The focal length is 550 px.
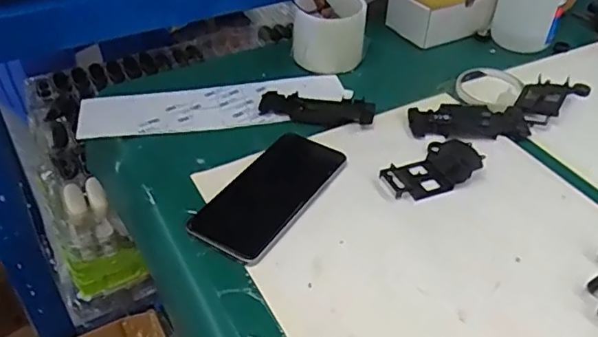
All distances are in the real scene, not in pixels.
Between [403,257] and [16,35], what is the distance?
0.491 metres

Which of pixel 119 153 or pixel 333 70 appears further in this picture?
pixel 333 70

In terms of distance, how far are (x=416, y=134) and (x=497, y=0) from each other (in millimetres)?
275

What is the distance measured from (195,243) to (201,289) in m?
0.042

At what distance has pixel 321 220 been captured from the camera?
0.482 meters

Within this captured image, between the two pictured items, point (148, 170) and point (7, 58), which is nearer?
point (148, 170)

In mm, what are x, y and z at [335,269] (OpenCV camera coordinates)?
(30, 81, 442)

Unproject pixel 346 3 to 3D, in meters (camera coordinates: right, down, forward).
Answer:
(0.058, -0.200, 0.664)

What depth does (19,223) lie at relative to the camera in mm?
698

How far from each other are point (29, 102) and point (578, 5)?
85.0 cm

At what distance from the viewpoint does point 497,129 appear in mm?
574

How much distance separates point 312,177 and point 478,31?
382 millimetres

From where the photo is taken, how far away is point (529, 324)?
15.89 inches

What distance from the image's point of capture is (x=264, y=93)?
0.624 m

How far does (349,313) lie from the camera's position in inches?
16.18

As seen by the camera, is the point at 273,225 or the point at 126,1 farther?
the point at 126,1

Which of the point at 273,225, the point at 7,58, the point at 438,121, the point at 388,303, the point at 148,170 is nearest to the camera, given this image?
the point at 388,303

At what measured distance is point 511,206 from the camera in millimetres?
497

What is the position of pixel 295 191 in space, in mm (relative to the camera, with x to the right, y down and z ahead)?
(-3, 21, 497)

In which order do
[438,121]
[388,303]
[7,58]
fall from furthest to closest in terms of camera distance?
[7,58] → [438,121] → [388,303]

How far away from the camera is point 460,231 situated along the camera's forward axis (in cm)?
47.5

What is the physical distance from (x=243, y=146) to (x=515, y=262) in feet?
0.896

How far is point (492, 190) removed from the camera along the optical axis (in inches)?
20.09
